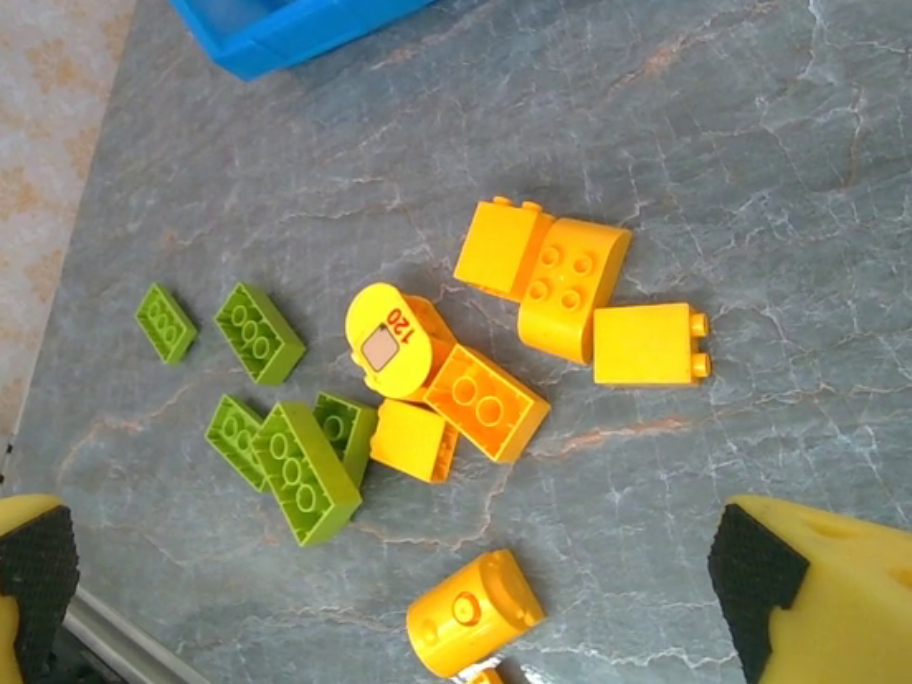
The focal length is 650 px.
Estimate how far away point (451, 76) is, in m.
0.377
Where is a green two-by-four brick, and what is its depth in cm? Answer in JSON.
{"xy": [164, 324], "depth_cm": 47.5}
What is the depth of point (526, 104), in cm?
34.1
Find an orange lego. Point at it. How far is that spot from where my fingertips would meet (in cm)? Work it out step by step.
Where the fingertips would meet: at (392, 525), depth ~ 9.3 cm
Orange lego: at (484, 605), depth ~ 25.7 cm
Forward = object depth - fingertip depth = 25.7 - 9.3 = 16.4 cm
Right of the fingertips ~ 3.8 cm
Down from the fingertips ~ 9.4 cm
Straight-line distance = sqrt(forward**2 + right**2 + down**2) = sqrt(16.4**2 + 3.8**2 + 9.4**2) = 19.3 cm
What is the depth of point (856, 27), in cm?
25.5
